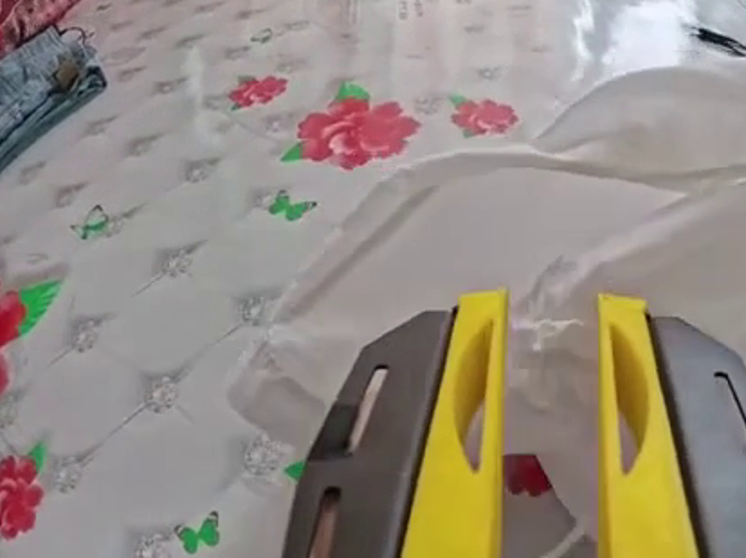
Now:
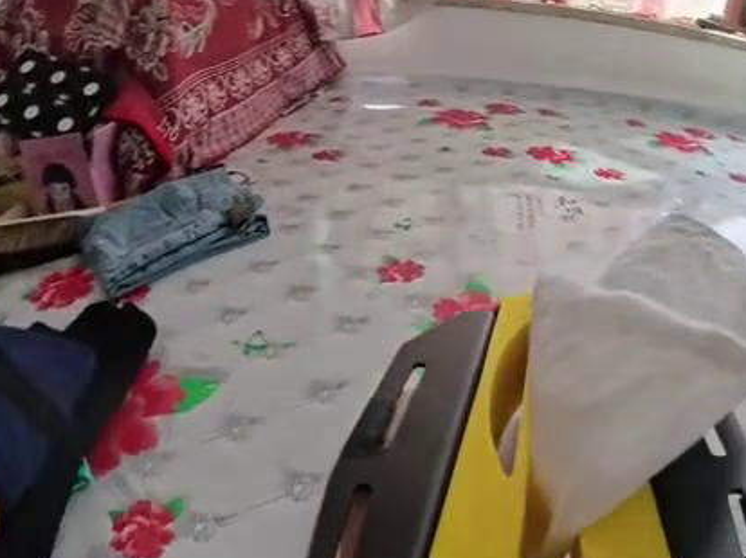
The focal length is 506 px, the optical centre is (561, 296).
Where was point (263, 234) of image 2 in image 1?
[99, 89]
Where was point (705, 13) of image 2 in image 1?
out of view
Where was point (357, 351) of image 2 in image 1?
[209, 202]
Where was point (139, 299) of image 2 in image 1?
out of view
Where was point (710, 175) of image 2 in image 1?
out of view
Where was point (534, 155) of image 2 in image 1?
out of view
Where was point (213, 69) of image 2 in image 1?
out of view
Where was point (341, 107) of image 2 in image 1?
out of view
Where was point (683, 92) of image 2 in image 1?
out of view
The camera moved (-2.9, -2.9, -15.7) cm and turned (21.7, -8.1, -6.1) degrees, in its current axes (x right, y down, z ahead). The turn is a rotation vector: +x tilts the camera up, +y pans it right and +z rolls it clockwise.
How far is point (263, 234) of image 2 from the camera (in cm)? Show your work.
In image 1: (99, 89)
Lens distortion: too large to triangulate
Depth ≈ 98.4 cm
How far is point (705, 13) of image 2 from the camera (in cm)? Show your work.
In image 1: out of view, so can't triangulate
Depth ≈ 213.9 cm
